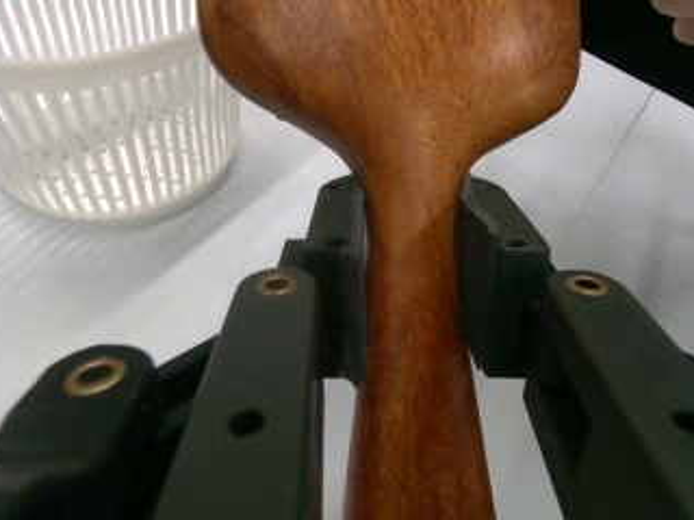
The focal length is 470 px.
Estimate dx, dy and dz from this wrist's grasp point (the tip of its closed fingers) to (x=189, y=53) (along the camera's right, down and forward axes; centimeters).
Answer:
(-7.3, -7.7, 8.2)

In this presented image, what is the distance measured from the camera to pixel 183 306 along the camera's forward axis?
0.727 ft

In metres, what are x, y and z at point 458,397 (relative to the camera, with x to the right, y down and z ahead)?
(0.022, 0.027, 0.091)

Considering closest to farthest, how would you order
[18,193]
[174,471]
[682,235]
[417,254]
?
[174,471]
[417,254]
[18,193]
[682,235]

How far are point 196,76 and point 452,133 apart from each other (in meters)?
0.138

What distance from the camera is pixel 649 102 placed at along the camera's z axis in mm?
444

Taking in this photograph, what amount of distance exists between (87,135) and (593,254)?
0.287 m

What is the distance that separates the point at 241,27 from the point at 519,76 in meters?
0.063

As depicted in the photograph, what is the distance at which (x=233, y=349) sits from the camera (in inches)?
2.52

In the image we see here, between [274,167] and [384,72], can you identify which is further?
[274,167]

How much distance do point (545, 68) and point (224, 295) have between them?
0.564 ft

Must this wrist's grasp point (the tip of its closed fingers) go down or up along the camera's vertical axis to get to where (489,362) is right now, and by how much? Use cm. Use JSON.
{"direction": "down", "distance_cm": 2.4}

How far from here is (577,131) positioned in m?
0.383

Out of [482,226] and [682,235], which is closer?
[482,226]

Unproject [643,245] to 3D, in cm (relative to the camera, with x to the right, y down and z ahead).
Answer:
(20.5, -1.0, 31.3)

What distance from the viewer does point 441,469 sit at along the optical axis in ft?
0.286

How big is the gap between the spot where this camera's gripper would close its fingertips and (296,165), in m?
0.195

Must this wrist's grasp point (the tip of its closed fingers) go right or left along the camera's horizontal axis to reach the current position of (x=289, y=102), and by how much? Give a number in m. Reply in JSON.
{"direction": "left", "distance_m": 0.024}

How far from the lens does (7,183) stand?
0.216 meters

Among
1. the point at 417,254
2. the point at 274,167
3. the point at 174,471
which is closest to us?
the point at 174,471

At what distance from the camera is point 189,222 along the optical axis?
0.250 metres

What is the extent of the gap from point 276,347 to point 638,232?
0.337 meters

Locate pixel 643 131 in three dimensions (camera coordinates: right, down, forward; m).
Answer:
(0.268, -0.117, 0.408)

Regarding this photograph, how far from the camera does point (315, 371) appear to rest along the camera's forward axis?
0.203ft

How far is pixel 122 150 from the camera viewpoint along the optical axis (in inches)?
8.05

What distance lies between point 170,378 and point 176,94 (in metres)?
0.158
